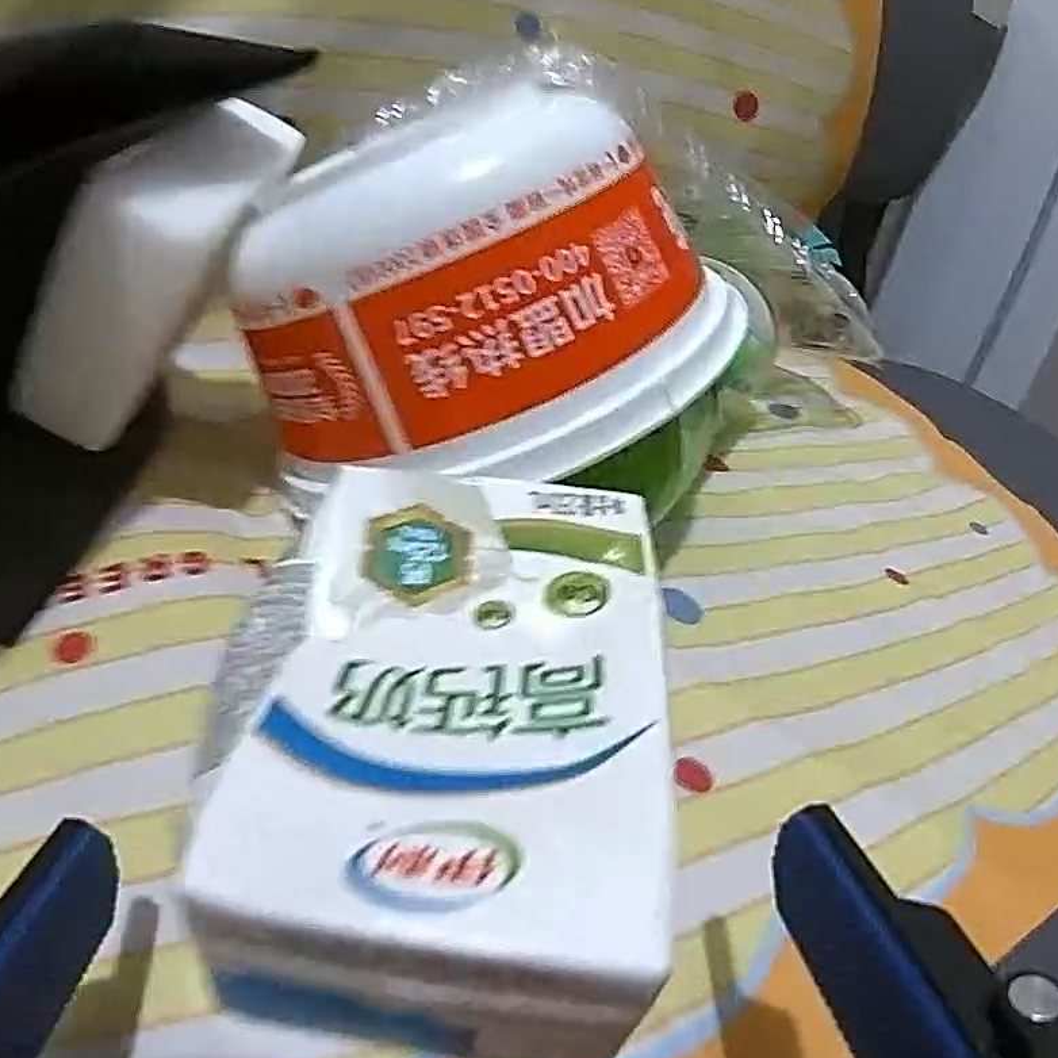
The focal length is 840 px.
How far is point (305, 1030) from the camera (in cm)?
12.1
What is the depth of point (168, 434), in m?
0.242
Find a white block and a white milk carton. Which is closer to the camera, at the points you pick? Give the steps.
White block: pixel (133, 282), depth ≈ 16.6 cm
White milk carton: pixel (445, 754), depth ≈ 12.2 cm
Comparison: 12.2 < 16.6
Answer: white milk carton
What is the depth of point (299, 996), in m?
0.113
